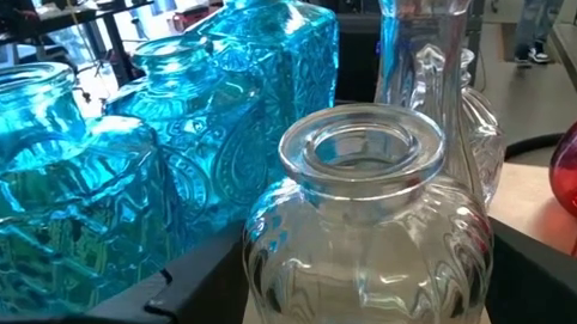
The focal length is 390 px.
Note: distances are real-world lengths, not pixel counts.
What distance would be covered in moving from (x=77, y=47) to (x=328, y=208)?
12.690 ft

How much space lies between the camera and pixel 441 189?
83 mm

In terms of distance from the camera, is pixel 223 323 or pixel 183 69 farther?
pixel 183 69

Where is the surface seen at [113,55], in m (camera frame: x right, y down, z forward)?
(-1.325, -0.811, 3.087)

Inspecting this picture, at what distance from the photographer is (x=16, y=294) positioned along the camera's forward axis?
114 millimetres

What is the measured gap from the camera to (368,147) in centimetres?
8.8

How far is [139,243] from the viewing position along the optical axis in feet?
0.417

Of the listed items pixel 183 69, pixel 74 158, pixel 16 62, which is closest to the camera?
pixel 74 158

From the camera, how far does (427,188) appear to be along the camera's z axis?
81mm

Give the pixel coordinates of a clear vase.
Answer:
(366, 260)

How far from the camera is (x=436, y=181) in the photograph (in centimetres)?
8.5

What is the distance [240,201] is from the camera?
17.9 cm

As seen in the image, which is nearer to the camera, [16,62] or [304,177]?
[304,177]

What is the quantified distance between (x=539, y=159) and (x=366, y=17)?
1527 millimetres

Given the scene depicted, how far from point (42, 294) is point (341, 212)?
9.3cm

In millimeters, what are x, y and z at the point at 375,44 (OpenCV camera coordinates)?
(589, -791, 2585)

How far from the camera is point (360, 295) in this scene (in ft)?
0.233

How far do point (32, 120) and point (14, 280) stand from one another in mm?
44
